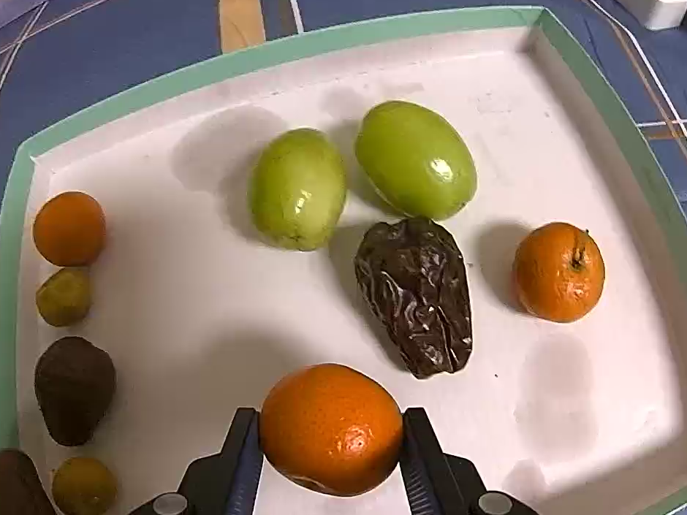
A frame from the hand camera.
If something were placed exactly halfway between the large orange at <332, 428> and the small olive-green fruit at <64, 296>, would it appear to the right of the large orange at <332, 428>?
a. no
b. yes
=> a. no
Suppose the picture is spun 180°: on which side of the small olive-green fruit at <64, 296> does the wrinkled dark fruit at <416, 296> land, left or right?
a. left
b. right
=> a. left
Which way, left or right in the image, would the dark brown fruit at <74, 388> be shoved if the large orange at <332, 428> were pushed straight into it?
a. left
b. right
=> a. left
